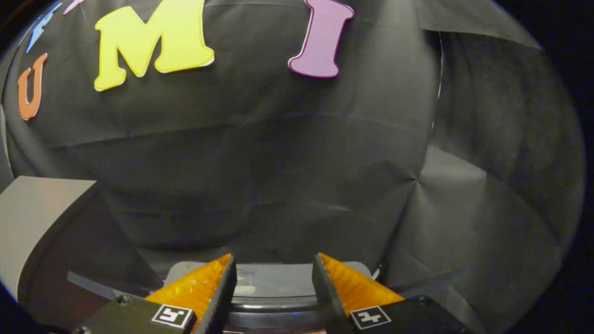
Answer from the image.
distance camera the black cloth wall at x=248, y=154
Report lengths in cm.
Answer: 45.7 cm from the camera.
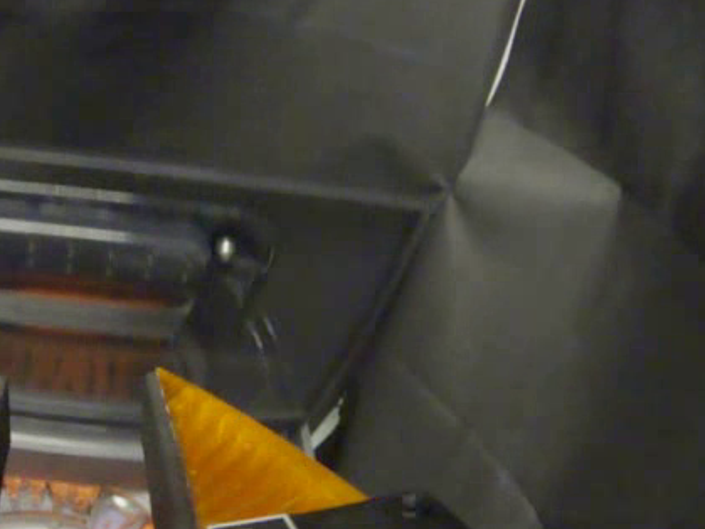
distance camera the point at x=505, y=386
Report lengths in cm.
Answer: 63.7 cm from the camera.
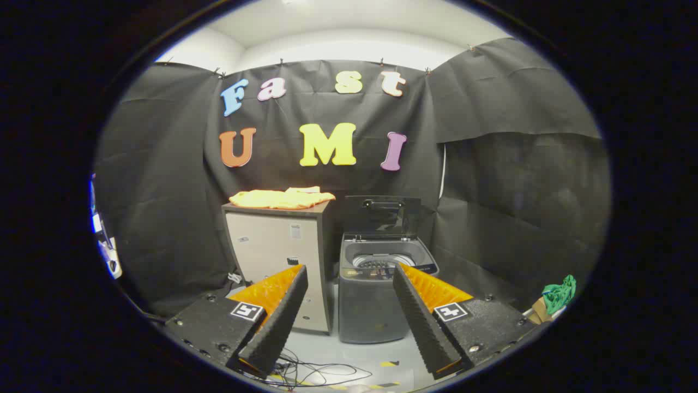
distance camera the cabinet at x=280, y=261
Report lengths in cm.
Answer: 53.2 cm from the camera.
